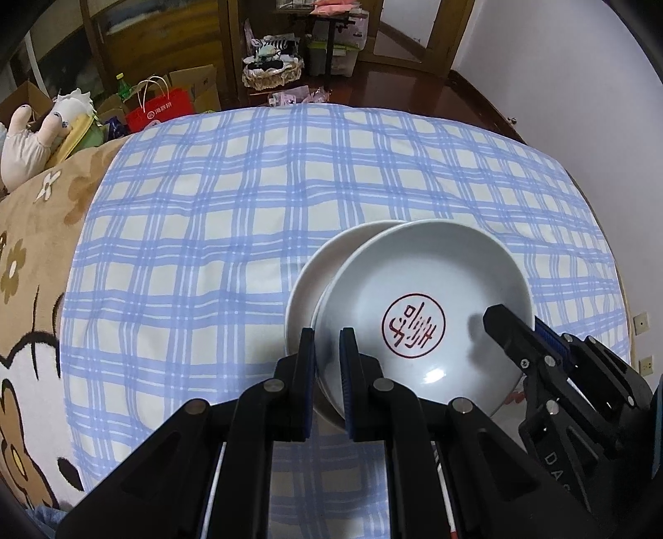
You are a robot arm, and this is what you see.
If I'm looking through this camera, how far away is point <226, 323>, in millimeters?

178 millimeters

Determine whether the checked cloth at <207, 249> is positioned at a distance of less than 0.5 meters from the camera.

yes

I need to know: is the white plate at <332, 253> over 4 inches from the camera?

yes

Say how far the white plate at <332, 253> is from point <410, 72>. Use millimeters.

2018 millimeters

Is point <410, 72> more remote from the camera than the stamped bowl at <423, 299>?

yes

